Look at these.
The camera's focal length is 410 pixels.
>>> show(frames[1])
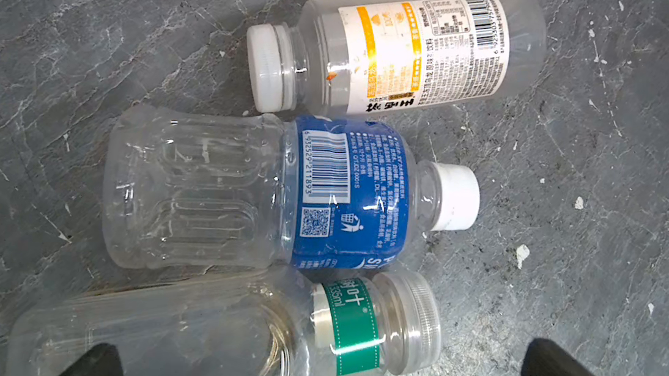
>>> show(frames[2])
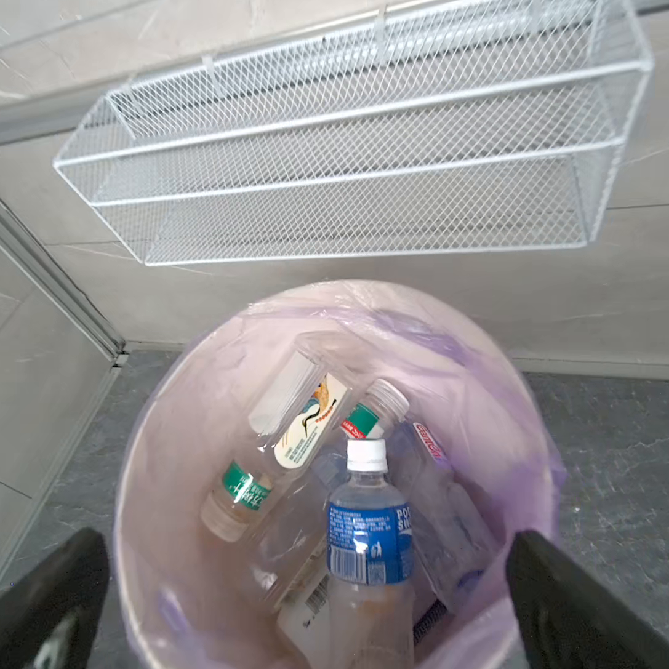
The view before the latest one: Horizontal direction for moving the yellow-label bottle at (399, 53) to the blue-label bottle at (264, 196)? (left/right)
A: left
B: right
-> A
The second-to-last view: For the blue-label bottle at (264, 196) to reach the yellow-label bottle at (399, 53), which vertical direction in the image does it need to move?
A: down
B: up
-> B
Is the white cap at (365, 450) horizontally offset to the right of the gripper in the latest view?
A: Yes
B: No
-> A
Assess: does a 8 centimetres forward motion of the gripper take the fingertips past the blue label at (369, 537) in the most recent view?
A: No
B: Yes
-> A
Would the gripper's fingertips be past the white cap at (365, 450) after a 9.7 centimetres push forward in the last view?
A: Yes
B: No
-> B
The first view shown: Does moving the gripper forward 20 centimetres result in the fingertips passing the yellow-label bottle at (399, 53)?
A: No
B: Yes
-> B
